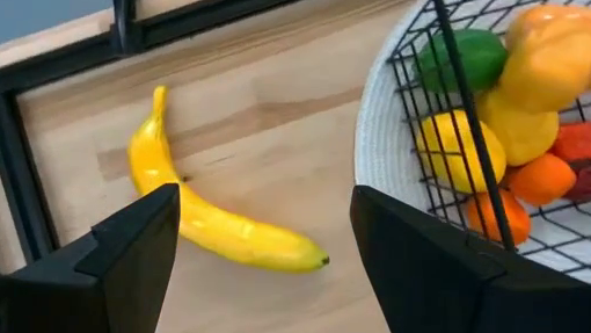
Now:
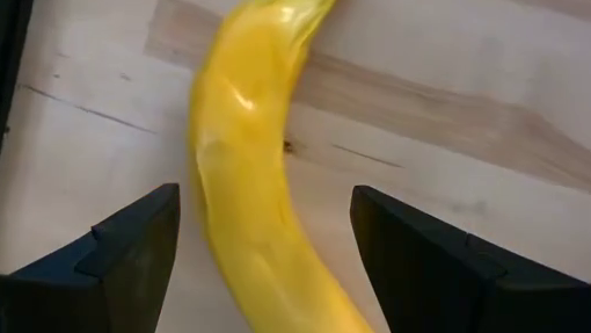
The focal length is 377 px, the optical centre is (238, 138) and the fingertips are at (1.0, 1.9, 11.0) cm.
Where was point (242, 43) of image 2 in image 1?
[139, 152]
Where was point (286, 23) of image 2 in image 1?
[149, 135]
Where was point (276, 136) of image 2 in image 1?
[173, 176]
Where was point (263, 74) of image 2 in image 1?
[153, 157]
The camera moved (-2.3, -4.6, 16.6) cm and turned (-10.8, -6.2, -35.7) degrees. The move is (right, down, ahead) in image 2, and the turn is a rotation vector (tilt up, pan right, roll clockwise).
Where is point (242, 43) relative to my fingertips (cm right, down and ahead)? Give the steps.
Same point in image 1: (139, 152)
Lens distortion: small
Corrected for the turn = (139, 152) rotated by (10.8, 6.2, 35.7) degrees = (209, 37)
Parallax in x = 209 − 242 = -33 px
Pixels from centre = 209 − 238 = -29 px
Depth = (focal length × move right − pixels from centre × move ahead) / parallax = (377 × (-2.3) − (-29) × 16.6) / (-33) = (-867.1 − (-481.4)) / (-33) = -385.7 / (-33) = 11.7 cm
Right of the camera = (x − centre x) × depth / focal length = (242 − 238) × 11.7 / 377 = 0.1 cm
Down from the camera = (y − centre y) × depth / focal length = (43 − 138) × 11.7 / 377 = -2.9 cm
From the fingertips = (right, down, depth) − fingertips = (0.1, -2.9, 11.7) − (1.0, 1.9, 11.0) = (-0.9, -4.8, 0.7) cm
Is that point where the fingertips would close? no
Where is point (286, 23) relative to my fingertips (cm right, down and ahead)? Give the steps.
Same point in image 1: (149, 135)
Lens distortion: small
Corrected for the turn = (149, 135) rotated by (10.8, 6.2, 35.7) degrees = (227, 28)
Parallax in x = 227 − 286 = -59 px
Pixels from centre = 227 − 238 = -11 px
Depth = (focal length × move right − pixels from centre × move ahead) / parallax = (377 × (-2.3) − (-11) × 16.6) / (-59) = (-867.1 − (-182.6)) / (-59) = -684.5 / (-59) = 11.6 cm
Right of the camera = (x − centre x) × depth / focal length = (286 − 238) × 11.6 / 377 = 1.5 cm
Down from the camera = (y − centre y) × depth / focal length = (23 − 138) × 11.6 / 377 = -3.5 cm
From the fingertips = (right, down, depth) − fingertips = (1.5, -3.5, 11.6) − (1.0, 1.9, 11.0) = (0.5, -5.4, 0.6) cm
Is that point where the fingertips would close? no
